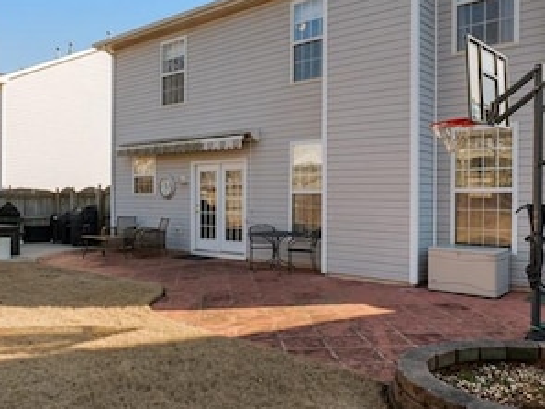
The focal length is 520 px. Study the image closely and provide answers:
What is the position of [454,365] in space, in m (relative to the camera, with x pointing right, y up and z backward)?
(1.40, -1.25, -4.11)

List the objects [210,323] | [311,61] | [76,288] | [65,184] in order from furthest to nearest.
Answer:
1. [65,184]
2. [311,61]
3. [76,288]
4. [210,323]

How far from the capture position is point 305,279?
29.4ft

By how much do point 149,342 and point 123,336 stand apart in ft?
1.23

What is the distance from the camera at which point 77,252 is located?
13.1 m

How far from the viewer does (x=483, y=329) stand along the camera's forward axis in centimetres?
579

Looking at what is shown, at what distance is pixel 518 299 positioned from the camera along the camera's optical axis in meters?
7.45

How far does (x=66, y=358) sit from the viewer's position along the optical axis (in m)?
4.67

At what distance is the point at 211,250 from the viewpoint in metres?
11.9

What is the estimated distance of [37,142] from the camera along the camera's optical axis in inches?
738

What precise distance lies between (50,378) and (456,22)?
7918mm

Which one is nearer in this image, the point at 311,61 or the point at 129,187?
the point at 311,61

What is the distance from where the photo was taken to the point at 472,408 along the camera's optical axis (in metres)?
3.08

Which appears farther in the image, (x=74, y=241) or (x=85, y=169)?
(x=85, y=169)

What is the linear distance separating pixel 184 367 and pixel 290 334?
1.52m

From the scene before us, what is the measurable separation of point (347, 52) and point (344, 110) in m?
1.02

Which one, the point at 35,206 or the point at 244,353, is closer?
the point at 244,353

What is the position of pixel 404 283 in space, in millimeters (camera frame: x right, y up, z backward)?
(2101, -1260, -8422)

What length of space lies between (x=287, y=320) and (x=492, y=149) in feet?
14.7

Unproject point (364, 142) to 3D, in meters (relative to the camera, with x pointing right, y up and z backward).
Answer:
(1.54, 1.07, -8.85)

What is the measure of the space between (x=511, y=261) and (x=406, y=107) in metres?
2.87

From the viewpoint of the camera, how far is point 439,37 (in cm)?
874

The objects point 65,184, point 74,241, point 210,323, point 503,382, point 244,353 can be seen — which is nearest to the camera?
point 503,382
